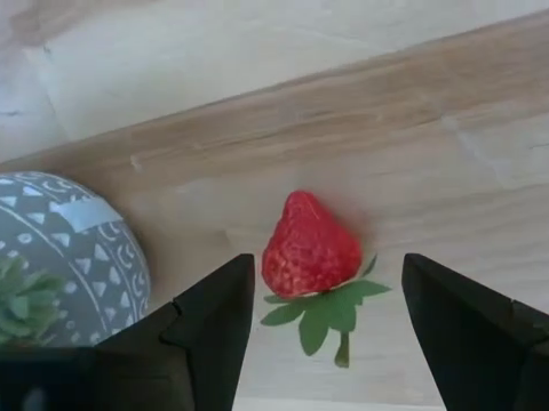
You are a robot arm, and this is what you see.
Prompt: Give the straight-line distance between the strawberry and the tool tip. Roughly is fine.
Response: 0.01 meters

